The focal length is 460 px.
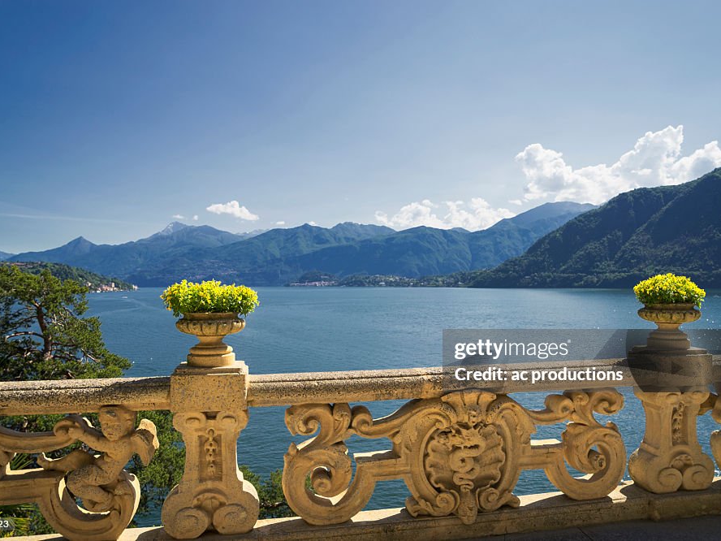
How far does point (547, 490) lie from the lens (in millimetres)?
20679

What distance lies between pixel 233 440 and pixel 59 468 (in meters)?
1.18

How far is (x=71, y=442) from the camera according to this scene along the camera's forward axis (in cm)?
311

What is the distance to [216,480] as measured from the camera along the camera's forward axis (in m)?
3.32

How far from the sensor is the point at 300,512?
334cm

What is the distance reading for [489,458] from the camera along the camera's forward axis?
3.52m

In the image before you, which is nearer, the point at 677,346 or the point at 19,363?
the point at 677,346

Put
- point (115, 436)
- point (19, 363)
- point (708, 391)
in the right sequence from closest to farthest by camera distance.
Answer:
point (115, 436) → point (708, 391) → point (19, 363)

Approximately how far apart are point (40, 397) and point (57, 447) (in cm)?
35

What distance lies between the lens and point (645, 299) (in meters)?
3.95

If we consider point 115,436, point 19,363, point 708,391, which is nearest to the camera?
point 115,436

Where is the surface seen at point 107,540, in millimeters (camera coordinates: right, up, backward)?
(-1777, -1900, -3234)

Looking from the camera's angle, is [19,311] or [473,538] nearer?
[473,538]

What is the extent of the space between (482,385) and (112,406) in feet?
8.72

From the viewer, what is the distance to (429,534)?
3429mm

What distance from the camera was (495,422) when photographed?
11.5ft

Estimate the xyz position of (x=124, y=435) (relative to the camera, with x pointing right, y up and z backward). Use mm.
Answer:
(-1630, -1145, -3182)

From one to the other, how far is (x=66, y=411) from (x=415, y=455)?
8.09ft

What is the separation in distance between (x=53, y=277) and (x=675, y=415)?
22101mm

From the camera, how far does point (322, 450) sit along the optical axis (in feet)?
10.9

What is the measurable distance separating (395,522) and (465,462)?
0.68m

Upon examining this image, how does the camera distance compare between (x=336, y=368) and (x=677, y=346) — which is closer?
(x=677, y=346)

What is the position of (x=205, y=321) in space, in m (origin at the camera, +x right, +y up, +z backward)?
(-1.09, -0.36, -3.23)
